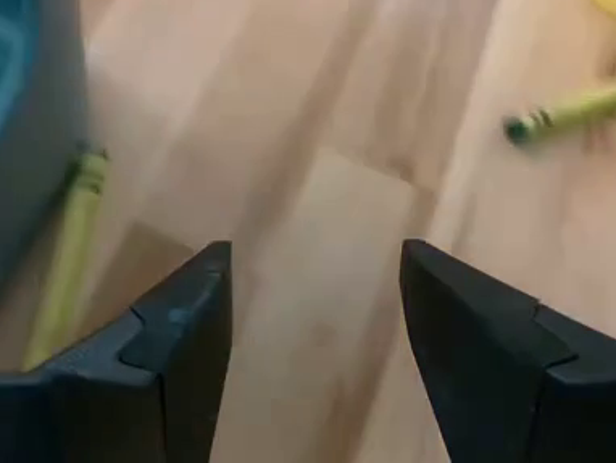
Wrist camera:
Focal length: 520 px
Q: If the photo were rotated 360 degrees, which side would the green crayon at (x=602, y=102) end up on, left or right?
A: right
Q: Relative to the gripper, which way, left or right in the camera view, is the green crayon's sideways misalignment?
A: right
